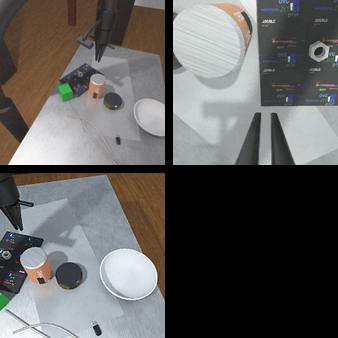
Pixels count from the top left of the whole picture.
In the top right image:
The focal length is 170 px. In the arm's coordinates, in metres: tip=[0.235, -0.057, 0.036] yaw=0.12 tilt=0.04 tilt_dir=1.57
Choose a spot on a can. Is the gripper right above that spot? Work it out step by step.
Can: at (211, 39)
Where the gripper would land: (266, 66)
Error right in the picture ≈ -0.053 m
Error up in the picture ≈ 0.063 m
Picture right, in the arm's axes = (cos(yaw), sin(yaw)) = (cos(0.12), sin(0.12)) = (0.993, 0.120)
Picture up, in the arm's axes = (-sin(yaw), cos(yaw)) = (-0.120, 0.993)
Move = error right × picture right + error up × picture up = -0.053 × (0.993, 0.120) + 0.063 × (-0.120, 0.993) = (-0.060, 0.056) m
New position = tip + move = (0.235, -0.057) + (-0.060, 0.056) = (0.175, -0.001) m
Distance to move = √((-0.060)² + 0.056²) = 0.082 m
Lined up (within 0.02 m)? 0.082 ≥ 0.02, so no
